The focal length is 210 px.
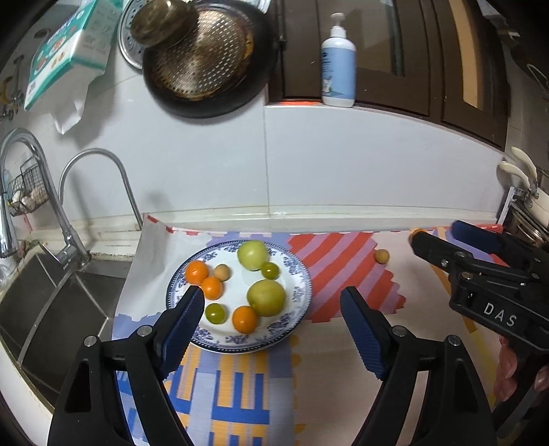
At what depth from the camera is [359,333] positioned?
8.1 cm

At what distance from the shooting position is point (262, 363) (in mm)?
213

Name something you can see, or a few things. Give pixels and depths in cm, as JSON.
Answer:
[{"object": "blue-and-white patterned china plate", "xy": [298, 274], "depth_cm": 32.0}, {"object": "small tan round fruit", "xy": [381, 257], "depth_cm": 33.4}]

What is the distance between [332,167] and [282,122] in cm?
11.8

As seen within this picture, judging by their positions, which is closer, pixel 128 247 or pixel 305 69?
pixel 305 69

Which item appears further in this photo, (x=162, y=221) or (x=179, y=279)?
(x=162, y=221)

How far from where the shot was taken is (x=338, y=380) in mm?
187

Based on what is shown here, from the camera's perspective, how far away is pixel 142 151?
0.333 m

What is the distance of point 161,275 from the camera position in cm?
34.7

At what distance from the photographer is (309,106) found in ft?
0.964

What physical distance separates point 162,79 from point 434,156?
519mm

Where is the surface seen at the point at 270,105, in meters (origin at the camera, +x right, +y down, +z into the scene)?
(-0.003, -0.209, 0.300)

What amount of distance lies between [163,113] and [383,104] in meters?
0.428

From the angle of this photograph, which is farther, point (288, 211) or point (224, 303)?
point (288, 211)

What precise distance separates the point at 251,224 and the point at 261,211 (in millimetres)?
34

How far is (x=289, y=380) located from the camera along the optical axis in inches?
7.62

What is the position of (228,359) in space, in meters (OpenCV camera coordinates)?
(-0.052, 0.151, 0.217)

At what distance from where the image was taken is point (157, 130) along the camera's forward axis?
31.2cm
